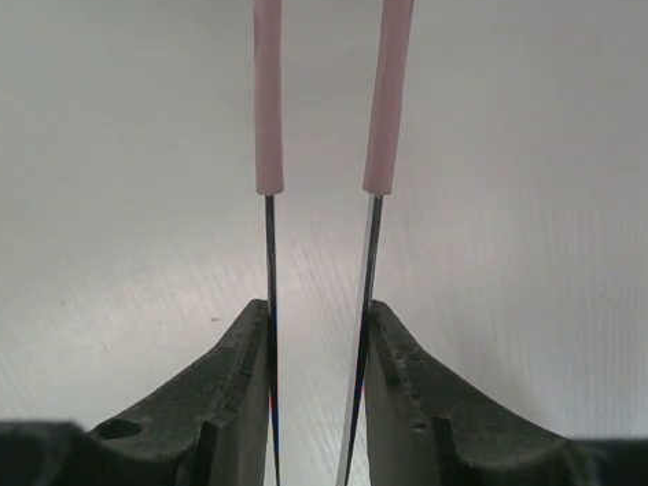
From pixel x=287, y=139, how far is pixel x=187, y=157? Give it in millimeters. around 40 millimeters
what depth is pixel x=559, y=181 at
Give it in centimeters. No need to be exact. around 24 centimeters
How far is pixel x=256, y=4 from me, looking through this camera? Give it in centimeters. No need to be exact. around 20 centimeters
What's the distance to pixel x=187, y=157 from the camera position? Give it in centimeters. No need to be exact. around 23 centimeters
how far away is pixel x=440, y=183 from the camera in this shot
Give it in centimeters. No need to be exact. around 24 centimeters
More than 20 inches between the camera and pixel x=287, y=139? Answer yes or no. no
